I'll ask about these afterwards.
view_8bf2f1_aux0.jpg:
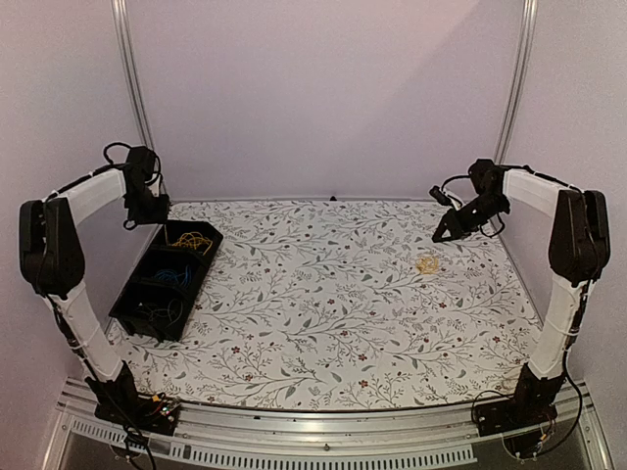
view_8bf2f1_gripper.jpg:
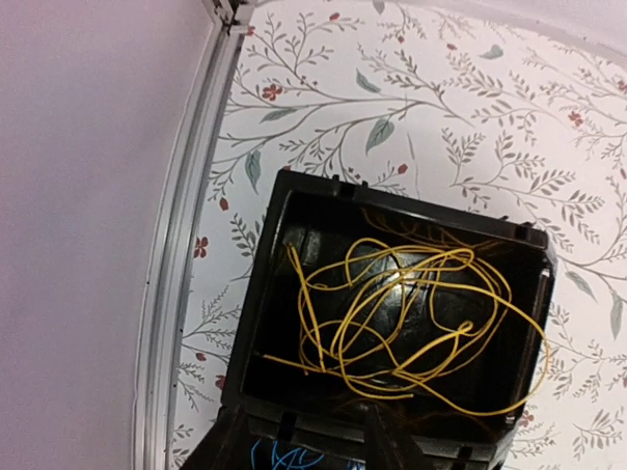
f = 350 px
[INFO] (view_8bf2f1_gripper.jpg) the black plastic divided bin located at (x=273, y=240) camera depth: 17 cm.
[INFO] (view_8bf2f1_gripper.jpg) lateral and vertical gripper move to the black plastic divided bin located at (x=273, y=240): Left: 2 cm / up: 2 cm.
